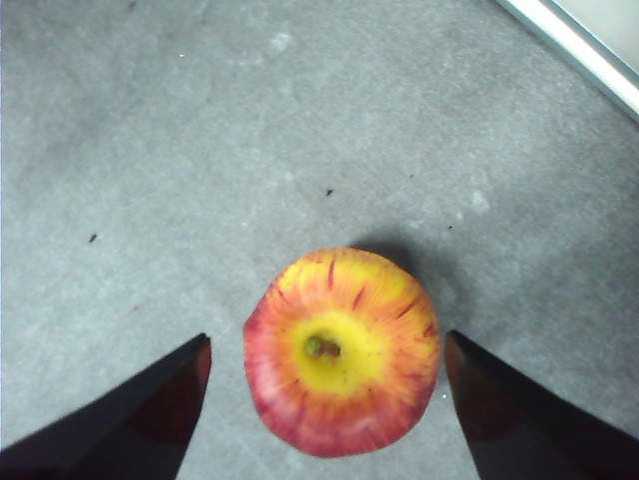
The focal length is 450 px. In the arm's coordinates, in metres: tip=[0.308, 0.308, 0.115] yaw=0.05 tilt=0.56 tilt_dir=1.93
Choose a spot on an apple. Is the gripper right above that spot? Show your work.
Apple: pixel (341, 350)
Going straight down, the gripper lands at: (342, 342)
Error right in the picture ≈ 0.000 m
Error up in the picture ≈ -0.002 m
Picture right, in the arm's axes = (cos(yaw), sin(yaw)) = (cos(0.05), sin(0.05)) = (0.999, 0.050)
Picture up, in the arm's axes = (-sin(yaw), cos(yaw)) = (-0.050, 0.999)
Move = error right × picture right + error up × picture up = 0.000 × (0.999, 0.050) + (-0.002) × (-0.050, 0.999) = (0.000, -0.002) m
Target = tip + move = (0.308, 0.308) + (0.000, -0.002) = (0.308, 0.306) m
Length of the move = √(0.000² + (-0.002)²) = 0.002 m
Lined up (within 0.02 m)? 0.002 < 0.02, so yes
